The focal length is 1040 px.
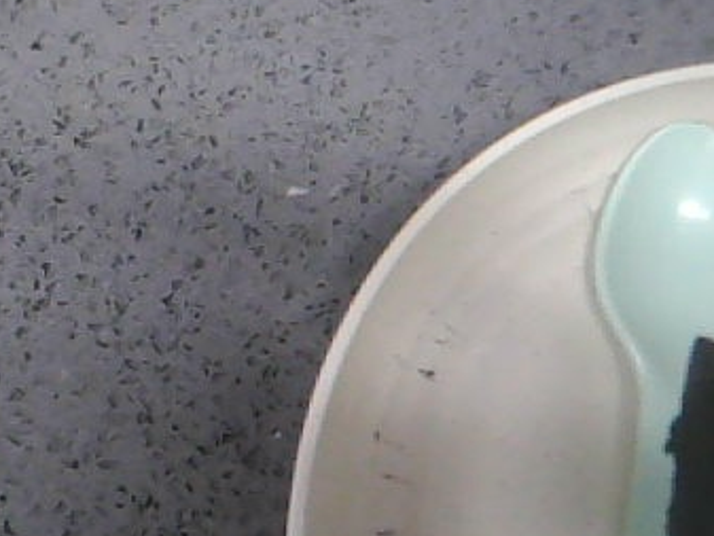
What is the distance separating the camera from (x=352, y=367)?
0.203 metres

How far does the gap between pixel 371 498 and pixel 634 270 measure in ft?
0.240

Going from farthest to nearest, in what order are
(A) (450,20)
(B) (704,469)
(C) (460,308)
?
(A) (450,20), (C) (460,308), (B) (704,469)

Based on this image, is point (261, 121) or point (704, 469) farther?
point (261, 121)

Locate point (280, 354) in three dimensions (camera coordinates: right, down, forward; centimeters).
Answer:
(-1.6, 1.9, 22.5)

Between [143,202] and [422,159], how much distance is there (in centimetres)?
6.4

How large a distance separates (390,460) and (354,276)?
0.132ft

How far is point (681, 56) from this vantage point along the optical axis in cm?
24.6

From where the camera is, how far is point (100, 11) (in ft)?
0.789

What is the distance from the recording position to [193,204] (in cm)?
23.1

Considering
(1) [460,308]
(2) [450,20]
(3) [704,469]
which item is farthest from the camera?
(2) [450,20]

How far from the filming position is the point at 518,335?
0.227 meters

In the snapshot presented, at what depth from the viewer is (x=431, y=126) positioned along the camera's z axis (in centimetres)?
23.9

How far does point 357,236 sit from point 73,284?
63mm

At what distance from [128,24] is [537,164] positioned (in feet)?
0.330

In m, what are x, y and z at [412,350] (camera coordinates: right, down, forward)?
(0.011, 0.017, 0.218)

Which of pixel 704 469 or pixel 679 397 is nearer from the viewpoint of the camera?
pixel 704 469

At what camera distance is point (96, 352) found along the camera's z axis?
22.2 centimetres

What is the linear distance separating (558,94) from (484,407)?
2.97 inches

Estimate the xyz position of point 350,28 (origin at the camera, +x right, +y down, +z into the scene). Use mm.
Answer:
(-1, -57, 242)

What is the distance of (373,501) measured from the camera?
0.709ft

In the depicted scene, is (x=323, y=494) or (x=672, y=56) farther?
(x=672, y=56)

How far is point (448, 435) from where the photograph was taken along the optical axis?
22.0 centimetres
